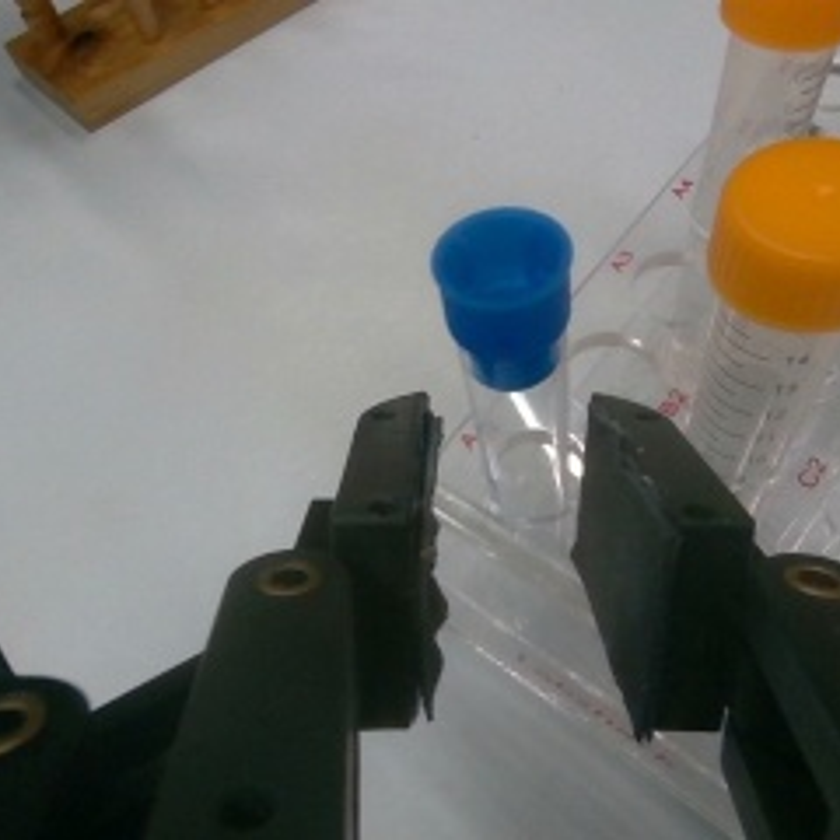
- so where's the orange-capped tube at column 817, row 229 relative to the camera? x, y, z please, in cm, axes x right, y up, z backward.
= (4.0, 2.0, -7.8)
